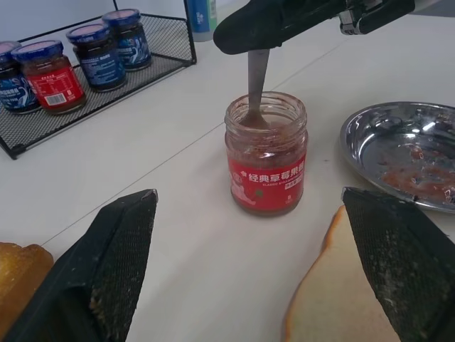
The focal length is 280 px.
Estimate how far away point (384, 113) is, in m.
0.27
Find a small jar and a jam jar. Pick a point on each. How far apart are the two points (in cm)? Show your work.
Small jar: pixel (266, 158), depth: about 17.5 cm
Jam jar: pixel (95, 48), depth: about 37.9 cm
Gap across the image: about 26.0 cm
Depth gap = 37.9 - 17.5 = 20.4 cm
Straight-line distance = sqrt(gap across the image^2 + depth gap^2) = sqrt(26.0^2 + 20.4^2) = 33.0 cm
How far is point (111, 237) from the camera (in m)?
0.07
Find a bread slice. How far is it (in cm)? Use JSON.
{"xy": [335, 308], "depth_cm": 15.2}
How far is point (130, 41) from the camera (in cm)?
43.3
